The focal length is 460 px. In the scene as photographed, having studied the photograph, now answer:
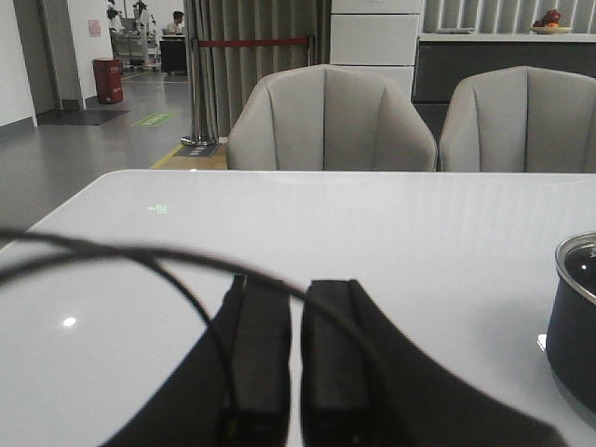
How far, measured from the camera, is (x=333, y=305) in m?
0.098

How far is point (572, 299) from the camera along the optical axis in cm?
32.9

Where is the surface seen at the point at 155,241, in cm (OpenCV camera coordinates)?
(-18.3, 4.8, 59.2)

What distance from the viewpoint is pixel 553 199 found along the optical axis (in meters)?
0.736

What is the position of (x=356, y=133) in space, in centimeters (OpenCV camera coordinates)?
(13.8, -16.9, 109.7)

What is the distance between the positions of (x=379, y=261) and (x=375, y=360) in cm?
47.6

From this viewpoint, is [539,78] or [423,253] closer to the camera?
[423,253]

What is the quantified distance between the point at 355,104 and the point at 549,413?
2.800ft

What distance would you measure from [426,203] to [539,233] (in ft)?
0.530

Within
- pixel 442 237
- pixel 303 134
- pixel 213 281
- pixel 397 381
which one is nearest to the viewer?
pixel 397 381

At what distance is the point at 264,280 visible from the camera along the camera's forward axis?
4.18 inches

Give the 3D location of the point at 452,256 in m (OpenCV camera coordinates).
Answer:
(0.186, 0.063, 0.559)

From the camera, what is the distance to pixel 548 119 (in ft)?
3.611

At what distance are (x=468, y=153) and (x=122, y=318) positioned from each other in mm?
869

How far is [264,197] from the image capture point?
2.424 ft

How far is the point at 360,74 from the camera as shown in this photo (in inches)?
43.88

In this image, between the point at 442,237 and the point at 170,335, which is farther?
the point at 442,237

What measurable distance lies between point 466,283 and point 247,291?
1.470ft

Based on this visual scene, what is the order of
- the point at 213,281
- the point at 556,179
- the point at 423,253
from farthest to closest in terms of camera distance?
the point at 556,179
the point at 423,253
the point at 213,281

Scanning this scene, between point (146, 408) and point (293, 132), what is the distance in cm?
103.5

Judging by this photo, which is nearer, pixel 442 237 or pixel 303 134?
pixel 442 237

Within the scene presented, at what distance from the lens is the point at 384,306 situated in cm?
46.2

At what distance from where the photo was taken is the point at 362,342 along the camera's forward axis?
89 mm
